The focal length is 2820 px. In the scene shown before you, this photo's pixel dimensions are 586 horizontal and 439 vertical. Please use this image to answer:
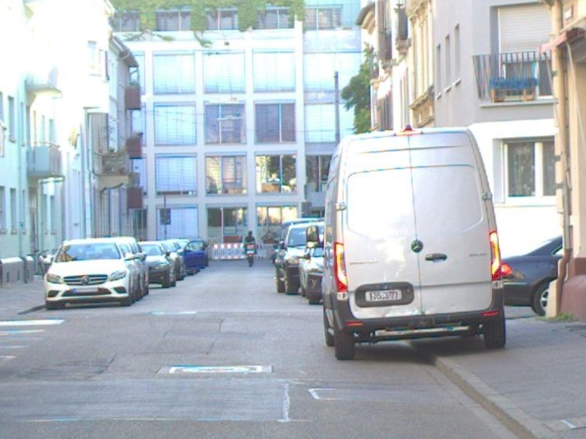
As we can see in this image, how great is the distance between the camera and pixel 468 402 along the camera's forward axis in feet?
88.4

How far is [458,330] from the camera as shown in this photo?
106 ft

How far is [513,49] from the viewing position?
2199 inches

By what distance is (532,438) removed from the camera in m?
22.1

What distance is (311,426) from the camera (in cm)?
2272

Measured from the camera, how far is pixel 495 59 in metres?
57.9

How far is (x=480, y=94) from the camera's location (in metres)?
61.8

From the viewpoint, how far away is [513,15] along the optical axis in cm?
5590
